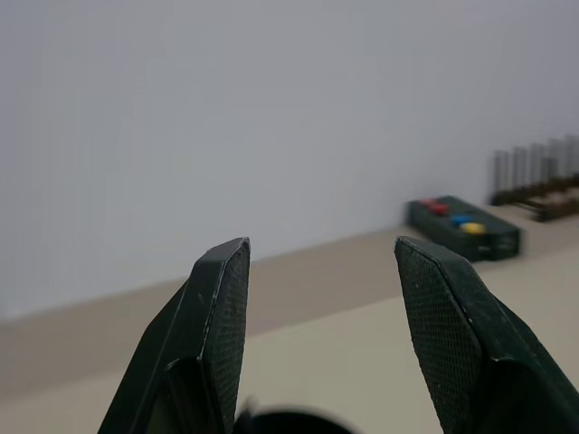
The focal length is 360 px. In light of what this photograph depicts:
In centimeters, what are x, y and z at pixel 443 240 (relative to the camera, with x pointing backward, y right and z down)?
(-54.6, 23.3, 3.3)

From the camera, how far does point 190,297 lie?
0.228ft

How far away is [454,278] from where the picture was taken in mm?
73

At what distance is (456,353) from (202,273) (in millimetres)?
52

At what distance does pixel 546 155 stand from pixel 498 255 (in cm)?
35.6

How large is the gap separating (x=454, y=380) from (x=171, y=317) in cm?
5.5

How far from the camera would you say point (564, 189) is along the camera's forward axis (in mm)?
670

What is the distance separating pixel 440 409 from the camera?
75 mm

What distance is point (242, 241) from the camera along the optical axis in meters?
0.095

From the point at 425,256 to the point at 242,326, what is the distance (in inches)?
1.80

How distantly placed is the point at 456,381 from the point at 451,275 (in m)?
0.020

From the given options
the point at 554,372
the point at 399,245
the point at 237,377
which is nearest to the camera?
the point at 554,372

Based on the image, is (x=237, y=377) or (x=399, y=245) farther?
(x=399, y=245)

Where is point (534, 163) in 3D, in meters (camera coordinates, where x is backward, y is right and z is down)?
(-0.689, 0.471, -0.110)

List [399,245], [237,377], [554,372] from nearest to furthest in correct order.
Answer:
[554,372], [237,377], [399,245]

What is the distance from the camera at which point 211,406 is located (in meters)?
0.064

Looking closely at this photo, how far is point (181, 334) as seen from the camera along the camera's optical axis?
0.063m

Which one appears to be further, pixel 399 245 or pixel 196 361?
pixel 399 245

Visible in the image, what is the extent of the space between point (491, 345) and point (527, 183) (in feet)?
2.490

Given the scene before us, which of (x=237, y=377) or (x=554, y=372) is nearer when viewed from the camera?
(x=554, y=372)

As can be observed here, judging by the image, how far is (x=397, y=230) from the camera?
62.9 centimetres

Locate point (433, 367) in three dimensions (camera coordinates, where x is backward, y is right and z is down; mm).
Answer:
(-78, 31, 32)

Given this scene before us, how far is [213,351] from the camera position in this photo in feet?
0.209
